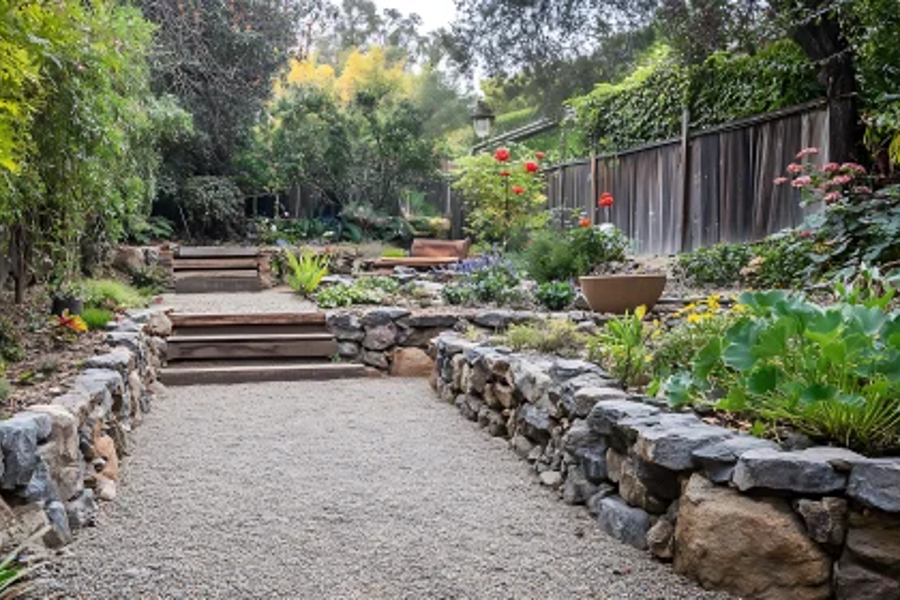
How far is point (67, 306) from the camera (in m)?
6.16
